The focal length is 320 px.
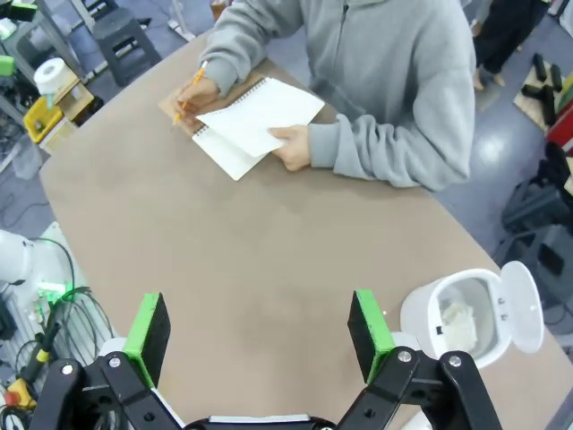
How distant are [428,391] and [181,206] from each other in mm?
554

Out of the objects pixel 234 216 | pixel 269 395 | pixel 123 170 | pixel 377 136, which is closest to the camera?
pixel 269 395

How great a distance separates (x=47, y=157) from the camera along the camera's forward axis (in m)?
1.656

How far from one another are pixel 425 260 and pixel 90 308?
73.2 centimetres

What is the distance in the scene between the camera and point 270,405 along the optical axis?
0.468 meters

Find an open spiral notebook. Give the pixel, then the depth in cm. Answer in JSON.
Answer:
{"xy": [224, 152], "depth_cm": 60.6}

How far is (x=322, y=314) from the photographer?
50.8 cm

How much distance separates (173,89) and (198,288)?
451mm

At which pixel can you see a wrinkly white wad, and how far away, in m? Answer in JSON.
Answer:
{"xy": [458, 322], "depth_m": 0.407}

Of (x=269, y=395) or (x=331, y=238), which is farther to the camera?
(x=331, y=238)

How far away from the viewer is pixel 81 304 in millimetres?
665

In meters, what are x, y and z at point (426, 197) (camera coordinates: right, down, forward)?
(0.255, -0.045, 0.556)

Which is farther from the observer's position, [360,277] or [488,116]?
[488,116]

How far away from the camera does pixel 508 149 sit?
155.6cm

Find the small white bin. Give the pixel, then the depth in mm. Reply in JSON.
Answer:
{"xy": [430, 313], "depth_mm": 372}

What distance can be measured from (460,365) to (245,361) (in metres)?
0.460

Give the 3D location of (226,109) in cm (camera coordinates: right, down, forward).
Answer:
(-12.4, -23.1, 63.3)

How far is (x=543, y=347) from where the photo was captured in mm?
451

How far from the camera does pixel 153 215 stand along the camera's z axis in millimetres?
580

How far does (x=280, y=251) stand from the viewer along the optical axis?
0.544 metres
